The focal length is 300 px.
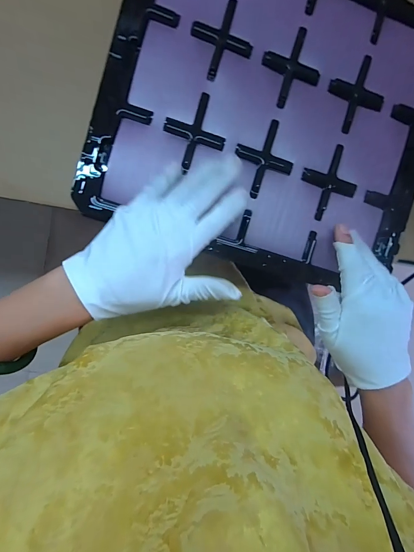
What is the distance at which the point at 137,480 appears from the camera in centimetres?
17.5

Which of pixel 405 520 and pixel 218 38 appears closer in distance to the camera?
pixel 405 520

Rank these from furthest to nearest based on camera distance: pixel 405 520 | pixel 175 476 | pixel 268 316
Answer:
pixel 268 316 > pixel 405 520 > pixel 175 476

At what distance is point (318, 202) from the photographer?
0.347 metres

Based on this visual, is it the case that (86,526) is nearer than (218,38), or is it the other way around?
(86,526)

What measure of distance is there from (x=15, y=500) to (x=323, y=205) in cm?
35.7

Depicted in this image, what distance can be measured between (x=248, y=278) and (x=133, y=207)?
26.5cm

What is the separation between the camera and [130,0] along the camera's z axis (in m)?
0.314

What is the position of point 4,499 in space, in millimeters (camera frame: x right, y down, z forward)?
(-97, 108, 152)

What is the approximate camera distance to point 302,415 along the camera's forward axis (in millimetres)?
224

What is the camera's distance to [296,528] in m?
0.161

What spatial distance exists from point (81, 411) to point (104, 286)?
108 millimetres

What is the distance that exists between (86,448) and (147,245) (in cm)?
15.9

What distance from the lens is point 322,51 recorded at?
1.094ft

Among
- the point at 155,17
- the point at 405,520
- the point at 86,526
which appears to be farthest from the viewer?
the point at 155,17

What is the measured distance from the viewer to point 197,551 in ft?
0.466

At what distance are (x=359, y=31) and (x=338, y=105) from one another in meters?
0.084

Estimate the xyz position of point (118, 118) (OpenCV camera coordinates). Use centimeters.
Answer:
(-9.2, -16.7, 32.4)

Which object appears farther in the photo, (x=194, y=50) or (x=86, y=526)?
(x=194, y=50)

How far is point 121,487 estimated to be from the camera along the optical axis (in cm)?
17.0

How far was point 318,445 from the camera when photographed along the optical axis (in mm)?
210

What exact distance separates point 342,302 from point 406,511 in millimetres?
168

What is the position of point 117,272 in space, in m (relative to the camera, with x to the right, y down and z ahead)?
(-0.078, -0.003, 0.272)
